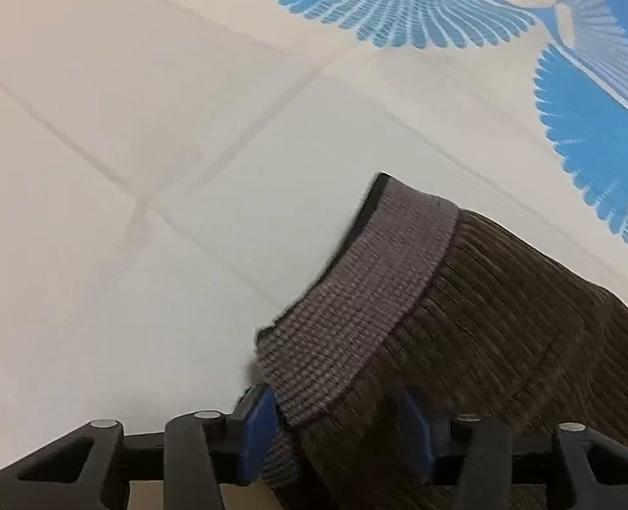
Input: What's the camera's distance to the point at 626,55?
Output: Estimated at 39.7 cm.
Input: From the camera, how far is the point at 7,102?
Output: 27.9 cm, roughly.
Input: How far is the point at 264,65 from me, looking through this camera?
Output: Estimated at 31.3 cm.
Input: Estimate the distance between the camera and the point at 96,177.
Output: Roughly 26.5 cm from the viewpoint.
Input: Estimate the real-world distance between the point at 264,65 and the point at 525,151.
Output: ~19.3 cm
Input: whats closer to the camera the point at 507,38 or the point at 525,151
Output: It's the point at 525,151.
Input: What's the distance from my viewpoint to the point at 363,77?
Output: Its depth is about 31.9 cm.
